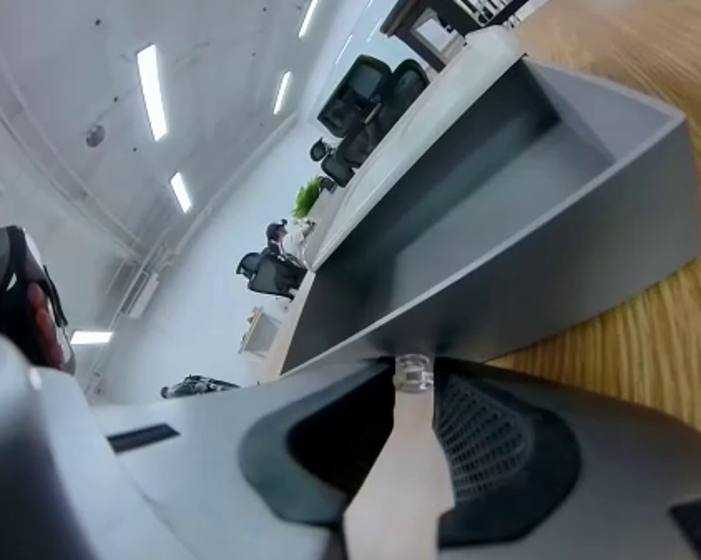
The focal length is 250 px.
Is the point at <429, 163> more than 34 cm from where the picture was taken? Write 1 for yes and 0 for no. 0
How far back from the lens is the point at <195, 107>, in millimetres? 3607
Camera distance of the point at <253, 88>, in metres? 4.603
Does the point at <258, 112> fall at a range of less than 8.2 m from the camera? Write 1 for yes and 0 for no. 1
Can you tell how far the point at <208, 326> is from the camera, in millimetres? 4782
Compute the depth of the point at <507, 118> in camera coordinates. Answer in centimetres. 11.6
